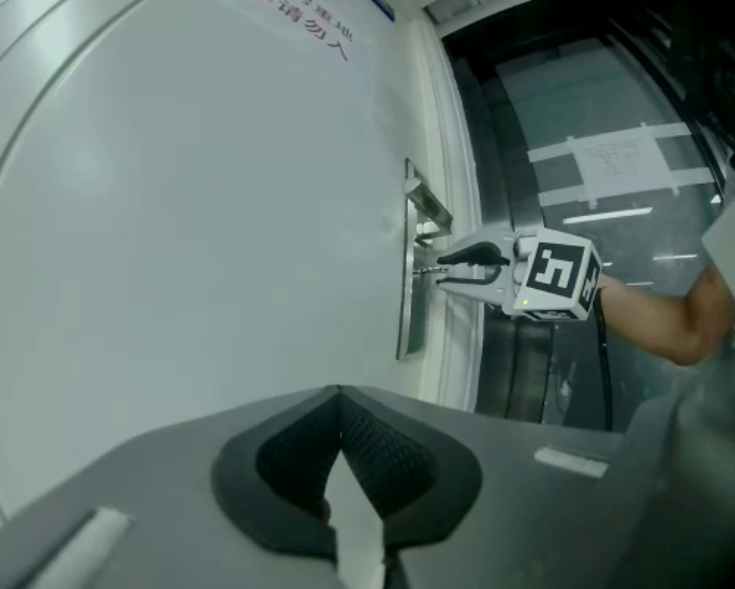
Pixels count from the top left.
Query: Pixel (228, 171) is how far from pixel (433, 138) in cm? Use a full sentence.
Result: The actual distance between pixel (433, 138) and pixel (228, 171) is close to 44.9 centimetres.
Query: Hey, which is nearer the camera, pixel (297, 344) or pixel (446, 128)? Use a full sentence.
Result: Looking at pixel (297, 344) and pixel (446, 128), what sits nearer the lens is pixel (297, 344).
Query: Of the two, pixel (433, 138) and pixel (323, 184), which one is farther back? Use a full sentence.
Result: Of the pair pixel (433, 138) and pixel (323, 184), the one farther out is pixel (433, 138).
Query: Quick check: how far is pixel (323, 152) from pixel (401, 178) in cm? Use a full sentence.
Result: Going straight from pixel (323, 152) to pixel (401, 178) covers 15.7 centimetres.
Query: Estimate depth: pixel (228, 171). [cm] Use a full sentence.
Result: Pixel (228, 171) has a depth from the camera of 14.3 centimetres.
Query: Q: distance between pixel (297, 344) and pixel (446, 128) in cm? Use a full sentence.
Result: As the crow flies, pixel (297, 344) to pixel (446, 128) is 55.9 centimetres.
